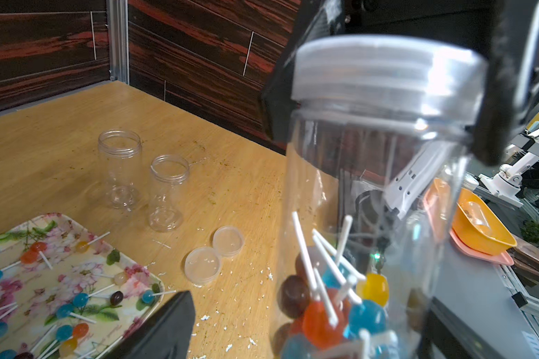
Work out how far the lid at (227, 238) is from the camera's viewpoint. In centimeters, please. 43.2 cm
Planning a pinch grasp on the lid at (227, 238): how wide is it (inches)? 2.2 in
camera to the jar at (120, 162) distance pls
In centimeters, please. 35.1 cm
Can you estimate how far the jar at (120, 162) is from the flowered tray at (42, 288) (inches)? 6.5 in
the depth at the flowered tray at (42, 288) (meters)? 0.281 m
